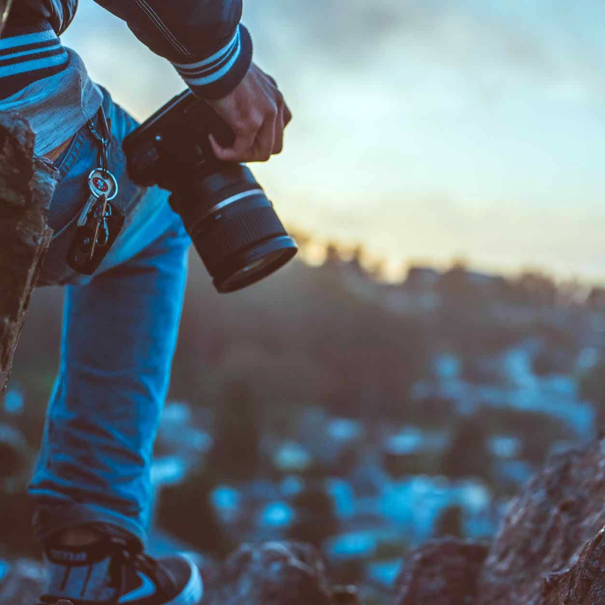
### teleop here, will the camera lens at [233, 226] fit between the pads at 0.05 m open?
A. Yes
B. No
B.

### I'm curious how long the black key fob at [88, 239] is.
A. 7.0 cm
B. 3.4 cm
A.

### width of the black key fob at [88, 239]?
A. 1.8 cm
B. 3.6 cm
B.

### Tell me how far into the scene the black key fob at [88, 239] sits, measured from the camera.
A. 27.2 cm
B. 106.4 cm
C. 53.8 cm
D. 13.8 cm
B.

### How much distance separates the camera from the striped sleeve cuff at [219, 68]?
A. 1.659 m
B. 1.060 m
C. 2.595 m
B.

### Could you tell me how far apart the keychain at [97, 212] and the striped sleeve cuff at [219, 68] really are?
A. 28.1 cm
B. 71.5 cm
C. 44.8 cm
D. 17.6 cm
D.

